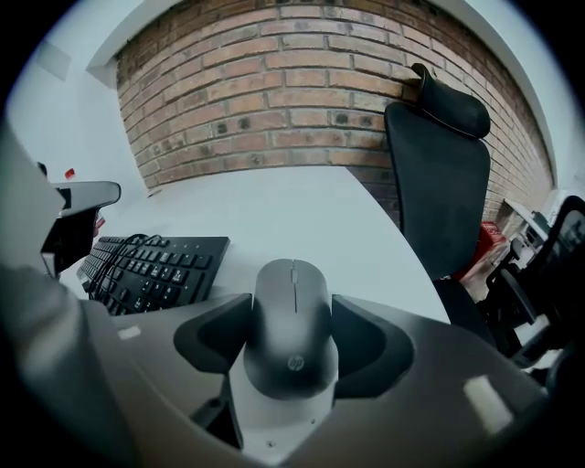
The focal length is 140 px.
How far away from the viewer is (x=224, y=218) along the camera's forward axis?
0.762 feet

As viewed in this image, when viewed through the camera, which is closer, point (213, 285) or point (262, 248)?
point (213, 285)

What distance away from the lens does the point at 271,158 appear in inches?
16.32

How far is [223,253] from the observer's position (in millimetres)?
135

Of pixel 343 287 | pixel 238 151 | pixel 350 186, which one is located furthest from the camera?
pixel 238 151

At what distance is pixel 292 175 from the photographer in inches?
14.27

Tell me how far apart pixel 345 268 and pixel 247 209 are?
0.192 m

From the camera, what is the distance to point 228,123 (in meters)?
0.342

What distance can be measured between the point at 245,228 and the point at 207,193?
0.709ft

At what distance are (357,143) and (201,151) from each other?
1.703 feet

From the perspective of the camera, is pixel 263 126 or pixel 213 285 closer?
pixel 213 285

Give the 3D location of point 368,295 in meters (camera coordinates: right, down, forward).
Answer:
(0.074, 0.063, 0.116)

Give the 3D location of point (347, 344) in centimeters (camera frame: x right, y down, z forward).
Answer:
(3.2, 6.5, 6.3)

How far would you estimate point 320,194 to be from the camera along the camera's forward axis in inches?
10.74

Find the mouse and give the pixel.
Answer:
(291, 301)

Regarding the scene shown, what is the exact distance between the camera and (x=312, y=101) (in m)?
0.300

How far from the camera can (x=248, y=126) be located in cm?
35.0

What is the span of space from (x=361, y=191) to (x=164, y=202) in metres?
0.530
